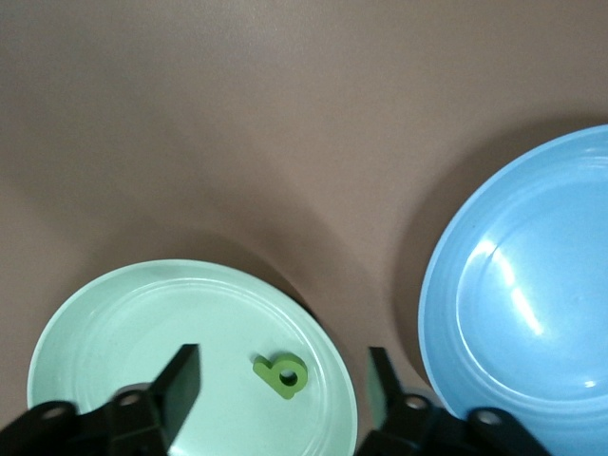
To aim at the green plate at (114, 313), where should the TCP go, across and up or down? (Unit: centimeters)
Left: 10.7 cm, then up: 0.8 cm
Need the vertical delta between the gripper's pointing axis and the lime green letter at (283, 373) in end-effector coordinates. (Unit: centimeters)
Down: 3.1 cm
In the direction the gripper is pointing, how far off is the lime green letter at (283, 373)? (Unit: centimeters)
6.0 cm
find the forward offset of the green plate at (114, 313) from the fingertips along the tool axis
(Unit: centimeters)
5.8 cm
